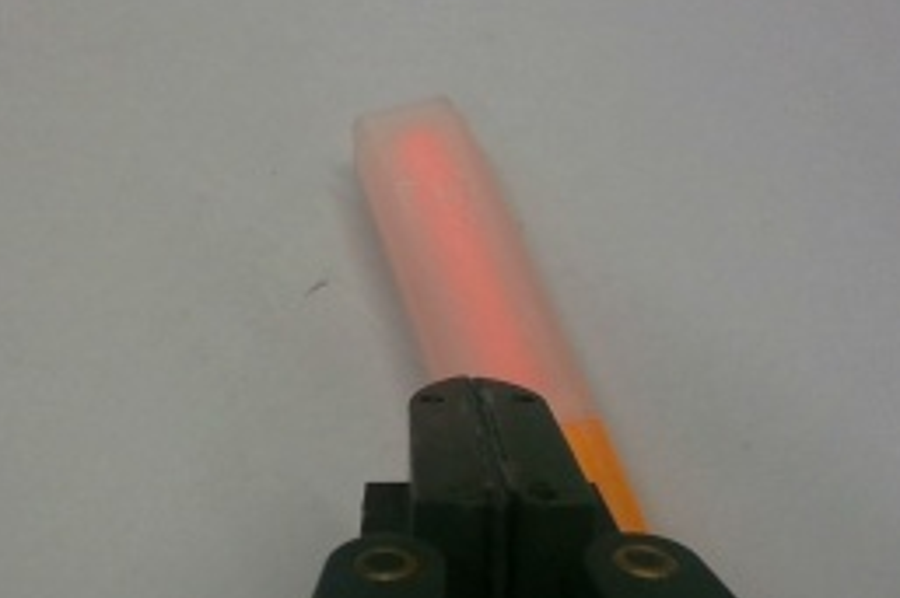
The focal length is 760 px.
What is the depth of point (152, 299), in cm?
16.3
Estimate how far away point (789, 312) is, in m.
0.16
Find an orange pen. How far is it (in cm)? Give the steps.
Pixel: (478, 278)
Edge pixels: (422, 362), (552, 302)
Apparent size = √((552 − 422)² + (362 − 302)²) = 143 px
Real size ≈ 2.9 cm
Depth = focal length × real size / apparent size = 760 × 2.9 / 143 = 15.4 cm
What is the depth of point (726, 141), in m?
0.18
